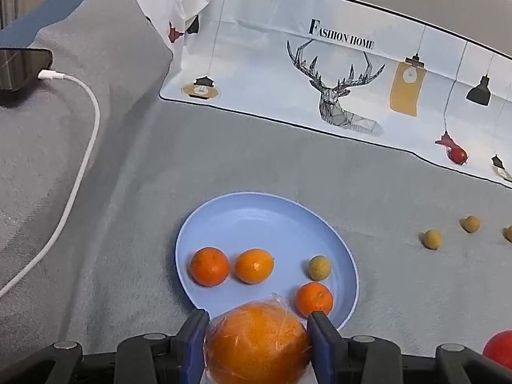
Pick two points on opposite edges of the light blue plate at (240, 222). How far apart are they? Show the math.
Physical size ~ 19.2 cm
Opposite edges: (175, 249), (355, 265)
Size in the image = sqrt((355 - 175)**2 + (265 - 249)**2) = 181 px
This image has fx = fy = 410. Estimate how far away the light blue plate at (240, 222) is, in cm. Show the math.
Depth = focal length * physical size / size in the image = 410 * 19.2 / 181 = 43.5 cm
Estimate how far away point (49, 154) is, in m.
0.278
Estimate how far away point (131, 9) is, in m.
0.448
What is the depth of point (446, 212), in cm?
57.9
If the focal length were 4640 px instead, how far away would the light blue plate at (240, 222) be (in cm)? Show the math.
Depth = focal length * physical size / size in the image = 4640 * 19.2 / 181 = 492.2 cm
